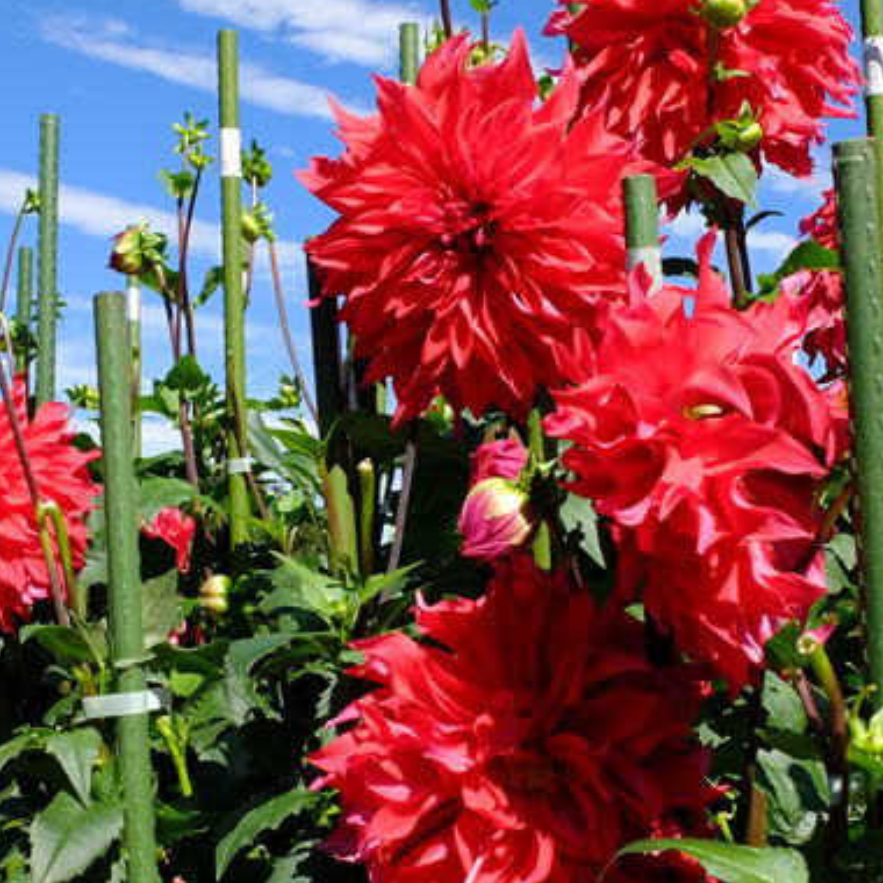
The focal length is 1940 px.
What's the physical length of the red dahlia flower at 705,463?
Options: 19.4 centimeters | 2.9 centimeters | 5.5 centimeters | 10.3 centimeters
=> 19.4 centimeters
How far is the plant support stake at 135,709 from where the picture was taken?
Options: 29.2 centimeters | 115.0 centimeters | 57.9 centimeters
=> 115.0 centimeters
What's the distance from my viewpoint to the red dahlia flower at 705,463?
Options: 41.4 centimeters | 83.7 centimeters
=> 83.7 centimeters
